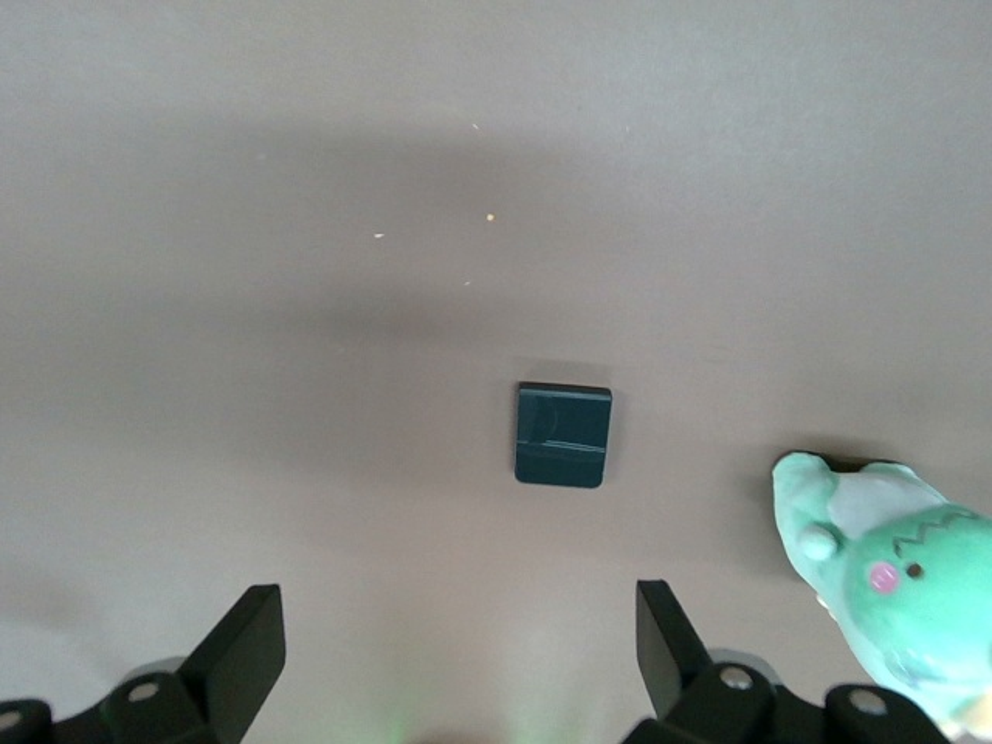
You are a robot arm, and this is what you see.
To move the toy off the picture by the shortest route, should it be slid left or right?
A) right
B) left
A) right
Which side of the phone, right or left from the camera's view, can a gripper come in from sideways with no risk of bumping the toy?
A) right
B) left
B) left
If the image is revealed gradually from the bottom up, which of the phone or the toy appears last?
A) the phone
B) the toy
A) the phone
